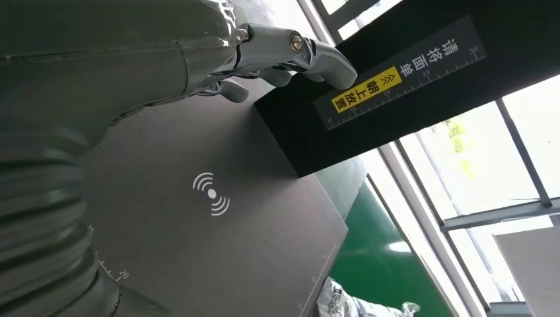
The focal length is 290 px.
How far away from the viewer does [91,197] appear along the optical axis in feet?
0.76

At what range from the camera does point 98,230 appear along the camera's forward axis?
0.23 meters
